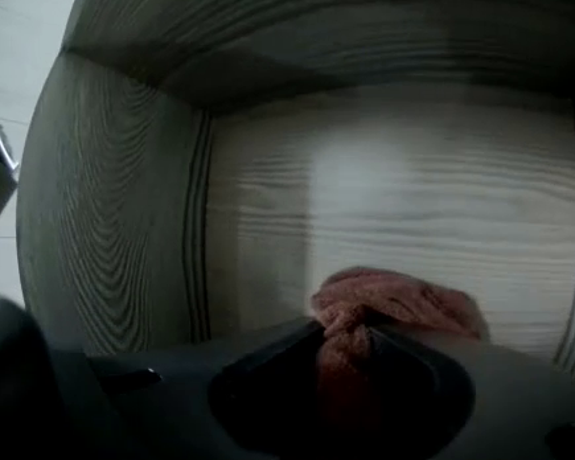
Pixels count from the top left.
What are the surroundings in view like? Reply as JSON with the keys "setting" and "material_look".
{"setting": "a box-like compartment or shelf", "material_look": "wood grain, greyish sides with a paler panel"}
In this picture, how far from the camera is the bunched pinkish-red cloth located at (381, 307)? Roughly is fine. Don't use digits.
nine centimetres
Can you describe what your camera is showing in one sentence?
My dark gripper is pinching a bunched reddish cloth in front of a wood-grain compartment with grey-toned sides and a paler panel.
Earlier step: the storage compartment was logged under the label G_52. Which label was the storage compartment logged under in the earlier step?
G_52
Which object lies further away from the lens, point (280, 161) or point (439, 106)?
point (280, 161)
Can you tell me which is farther away, point (270, 202) or point (343, 279)?
point (270, 202)
Camera-to-pale wood back wall located at (405, 200) range? Roughly is fine. Don't use digits.
nine centimetres
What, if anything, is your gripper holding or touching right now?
It is holding a bunched reddish cloth.
